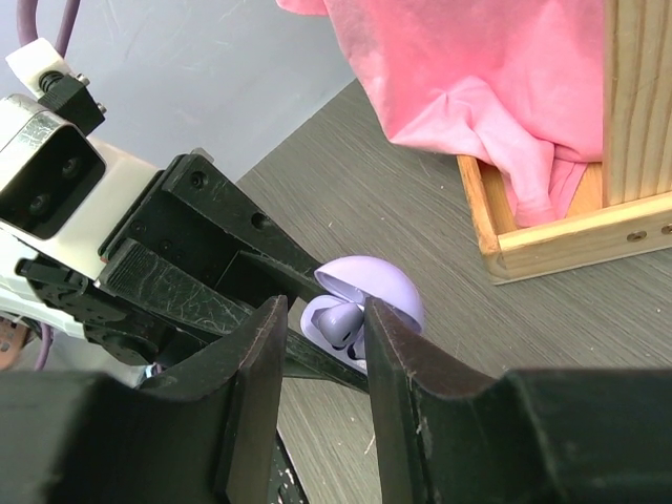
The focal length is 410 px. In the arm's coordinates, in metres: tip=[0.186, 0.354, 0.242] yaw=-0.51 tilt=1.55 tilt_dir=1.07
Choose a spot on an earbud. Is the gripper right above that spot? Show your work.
Earbud: pixel (339, 324)
Where the gripper would land: (339, 321)
Gap right in the picture: about -0.001 m
Gap up in the picture: about 0.000 m
Picture right, in the arm's axes = (cos(yaw), sin(yaw)) = (cos(-0.51), sin(-0.51)) = (0.873, -0.488)
Picture up, in the arm's axes = (-sin(yaw), cos(yaw)) = (0.488, 0.873)
Move = gap right * picture right + gap up * picture up = -0.001 * (0.873, -0.488) + 0.000 * (0.488, 0.873) = (-0.001, 0.000) m
New position = tip + move = (0.186, 0.354) + (-0.001, 0.000) = (0.185, 0.354) m
Distance to move = sqrt((-0.001)^2 + 0.000^2) = 0.001 m
Lined up (within 0.02 m)? 0.001 < 0.02, so yes
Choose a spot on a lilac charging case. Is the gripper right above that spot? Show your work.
Lilac charging case: pixel (353, 278)
Where the gripper would land: (339, 321)
Gap right in the picture: about 0.011 m
Gap up in the picture: about 0.009 m
Picture right, in the arm's axes = (cos(yaw), sin(yaw)) = (cos(-0.51), sin(-0.51)) = (0.873, -0.488)
Picture up, in the arm's axes = (-sin(yaw), cos(yaw)) = (0.488, 0.873)
Move = gap right * picture right + gap up * picture up = 0.011 * (0.873, -0.488) + 0.009 * (0.488, 0.873) = (0.014, 0.002) m
New position = tip + move = (0.186, 0.354) + (0.014, 0.002) = (0.200, 0.356) m
Distance to move = sqrt(0.014^2 + 0.002^2) = 0.014 m
Lined up (within 0.02 m)? 0.014 < 0.02, so yes
